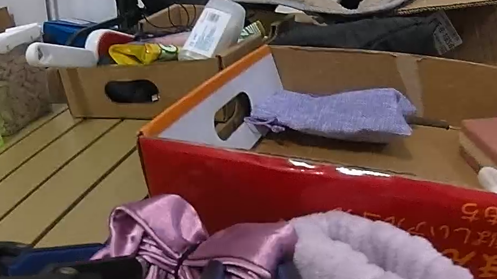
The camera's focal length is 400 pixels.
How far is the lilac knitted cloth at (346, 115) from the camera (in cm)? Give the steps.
True size ≈ 13.5 cm
Edge pixels: (250, 115), (409, 115)
Size in pixels = 409 − 250 = 159 px
Distance from the camera = focal length × true size ÷ size in pixels = 400 × 13.5 ÷ 159 = 34.0 cm
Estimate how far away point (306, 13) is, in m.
0.484
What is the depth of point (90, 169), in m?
0.351
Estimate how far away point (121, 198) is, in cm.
30.5
